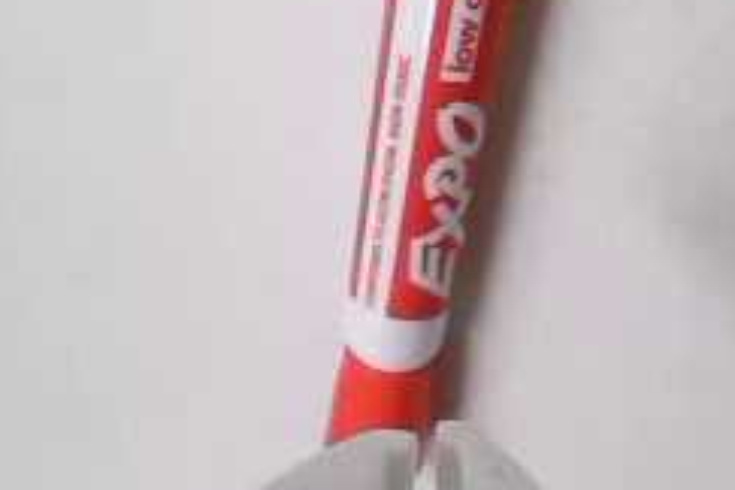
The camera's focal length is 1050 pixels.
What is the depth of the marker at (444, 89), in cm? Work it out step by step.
Actual span ≈ 1.5 cm
Opposite edges: (377, 76), (489, 99)
Span in the image = √((489 − 377)² + (99 − 76)²) = 114 px
Depth = focal length × actual span / span in the image = 1050 × 1.5 / 114 = 13.8 cm
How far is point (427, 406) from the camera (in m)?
0.17
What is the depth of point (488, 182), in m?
0.15
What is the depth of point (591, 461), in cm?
17.1
